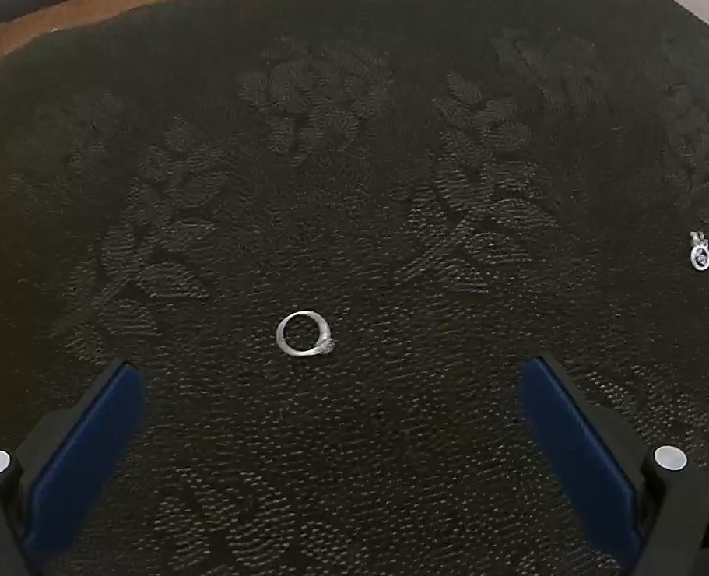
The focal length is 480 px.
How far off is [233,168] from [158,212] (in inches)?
1.72

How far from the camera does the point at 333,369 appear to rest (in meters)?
0.183

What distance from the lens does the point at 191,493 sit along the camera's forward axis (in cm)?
15.9

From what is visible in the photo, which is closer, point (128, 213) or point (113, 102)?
point (128, 213)

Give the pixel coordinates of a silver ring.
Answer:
[303,333]

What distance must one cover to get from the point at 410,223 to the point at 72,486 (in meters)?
0.174

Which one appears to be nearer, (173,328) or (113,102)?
(173,328)

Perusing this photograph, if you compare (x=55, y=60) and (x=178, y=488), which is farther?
(x=55, y=60)

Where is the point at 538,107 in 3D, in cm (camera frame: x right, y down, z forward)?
(11.0, -10.3, 25.2)

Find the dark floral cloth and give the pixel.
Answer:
[403, 156]

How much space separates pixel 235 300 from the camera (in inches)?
7.69

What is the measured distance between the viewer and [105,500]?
0.154m

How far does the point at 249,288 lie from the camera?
0.198 m

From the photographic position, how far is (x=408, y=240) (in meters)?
0.210

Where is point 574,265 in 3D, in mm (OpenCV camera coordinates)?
(102, -8, 205)

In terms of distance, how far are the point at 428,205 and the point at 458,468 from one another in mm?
118

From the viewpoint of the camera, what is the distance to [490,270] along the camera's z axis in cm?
20.3

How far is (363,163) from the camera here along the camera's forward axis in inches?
9.03

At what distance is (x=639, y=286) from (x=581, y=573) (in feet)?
0.433

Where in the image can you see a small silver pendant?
(700, 253)
